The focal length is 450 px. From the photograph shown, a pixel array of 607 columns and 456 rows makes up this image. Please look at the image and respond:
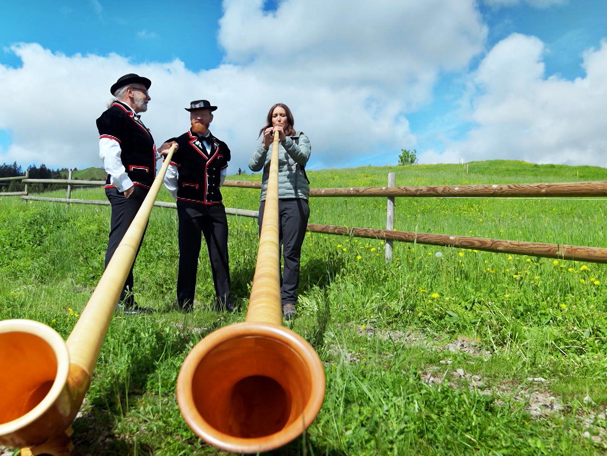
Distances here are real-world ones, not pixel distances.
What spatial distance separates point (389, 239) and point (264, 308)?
3.96 metres

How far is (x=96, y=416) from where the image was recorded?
6.99ft

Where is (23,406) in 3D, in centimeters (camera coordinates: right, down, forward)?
(-109, 69, 170)

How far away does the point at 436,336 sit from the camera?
3570mm

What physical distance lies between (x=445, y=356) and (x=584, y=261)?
1.91 m

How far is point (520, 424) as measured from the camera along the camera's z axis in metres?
2.14

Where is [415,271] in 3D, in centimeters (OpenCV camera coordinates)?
(115, 44, 459)

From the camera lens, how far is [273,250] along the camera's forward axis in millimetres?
2174

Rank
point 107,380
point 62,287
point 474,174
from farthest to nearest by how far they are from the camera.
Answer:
point 474,174 > point 62,287 > point 107,380

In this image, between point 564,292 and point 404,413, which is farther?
point 564,292

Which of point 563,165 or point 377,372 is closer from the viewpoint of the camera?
point 377,372

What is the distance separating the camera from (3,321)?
1456 millimetres

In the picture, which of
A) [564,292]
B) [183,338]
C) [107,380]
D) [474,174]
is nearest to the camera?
[107,380]

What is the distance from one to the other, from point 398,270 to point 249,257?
2.16 m

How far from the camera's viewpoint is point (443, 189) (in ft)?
16.6

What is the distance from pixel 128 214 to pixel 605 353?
3.84 metres

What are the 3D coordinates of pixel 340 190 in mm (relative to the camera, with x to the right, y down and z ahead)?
(501, -509, 6067)

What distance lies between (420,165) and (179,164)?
4415 cm

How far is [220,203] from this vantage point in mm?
4413

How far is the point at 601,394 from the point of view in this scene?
2.54 metres

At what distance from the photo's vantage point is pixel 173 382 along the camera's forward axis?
2426 mm

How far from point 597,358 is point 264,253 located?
241cm

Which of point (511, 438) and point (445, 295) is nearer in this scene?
point (511, 438)
